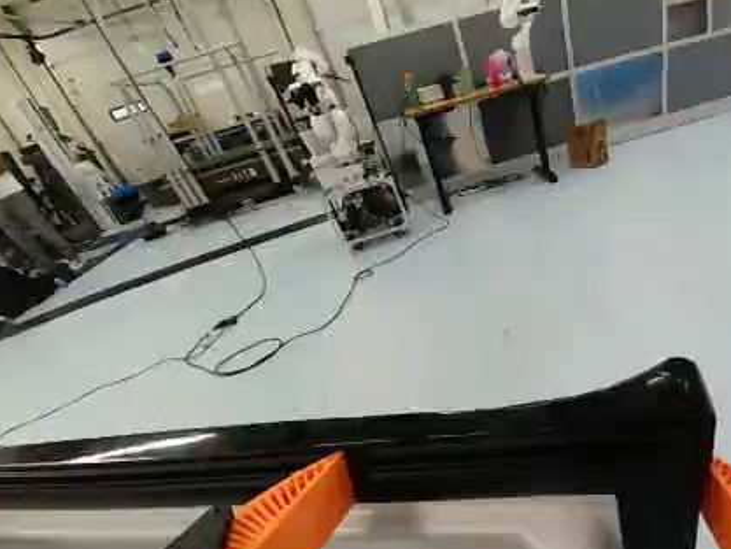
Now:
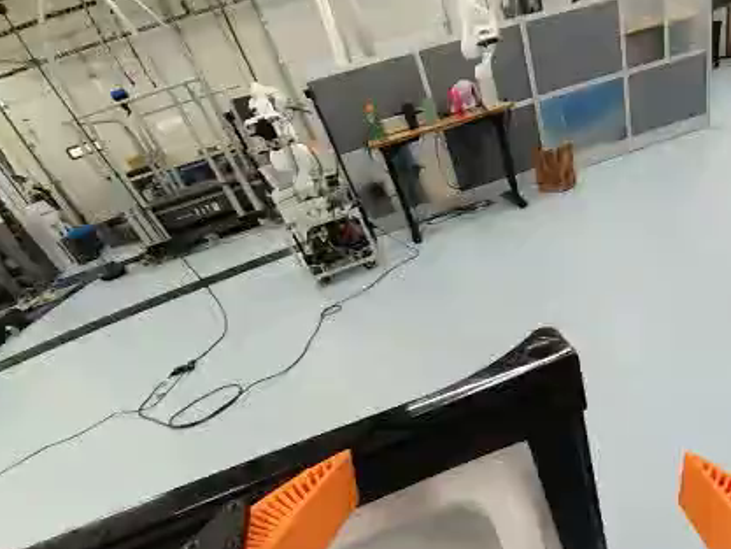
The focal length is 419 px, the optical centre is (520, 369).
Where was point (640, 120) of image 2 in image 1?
[677, 96]
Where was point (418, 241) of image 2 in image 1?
[448, 211]
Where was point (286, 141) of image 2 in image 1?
[327, 106]
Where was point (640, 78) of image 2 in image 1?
[680, 53]
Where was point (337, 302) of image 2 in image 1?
[369, 267]
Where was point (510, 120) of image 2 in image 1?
[545, 92]
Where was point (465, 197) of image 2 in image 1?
[496, 170]
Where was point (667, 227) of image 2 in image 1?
[696, 205]
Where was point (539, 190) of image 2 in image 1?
[570, 165]
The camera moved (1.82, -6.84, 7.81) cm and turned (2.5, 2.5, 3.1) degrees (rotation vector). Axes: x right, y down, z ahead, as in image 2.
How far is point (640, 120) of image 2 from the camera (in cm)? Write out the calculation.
Match in image 1: (677, 96)
Lens distortion: small
With the camera's turn undone = (677, 96) rotated by (-2.5, -2.5, -3.1) degrees = (639, 118)
Shift in y = 118 - 120 = -2 px, too small to triangulate
Estimated depth ~ 381.6 cm
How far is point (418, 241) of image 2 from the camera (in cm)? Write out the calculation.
Match in image 1: (448, 211)
Lens distortion: small
With the camera's turn undone = (448, 211) rotated by (-2.5, -2.5, -3.1) degrees = (422, 235)
Shift in y = 235 - 241 = -6 px, too small to triangulate
Estimated depth ~ 323.0 cm
